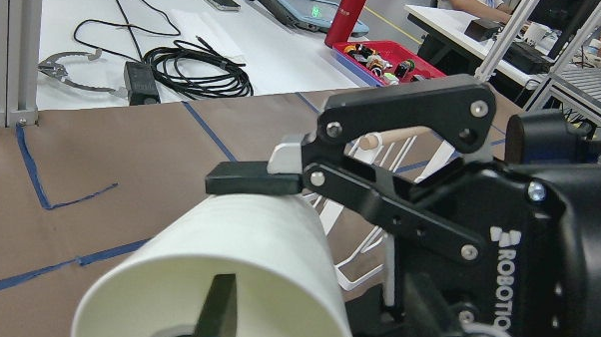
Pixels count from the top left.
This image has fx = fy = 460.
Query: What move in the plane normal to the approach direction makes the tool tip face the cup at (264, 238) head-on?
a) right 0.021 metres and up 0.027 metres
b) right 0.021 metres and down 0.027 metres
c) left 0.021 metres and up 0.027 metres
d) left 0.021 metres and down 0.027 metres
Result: c)
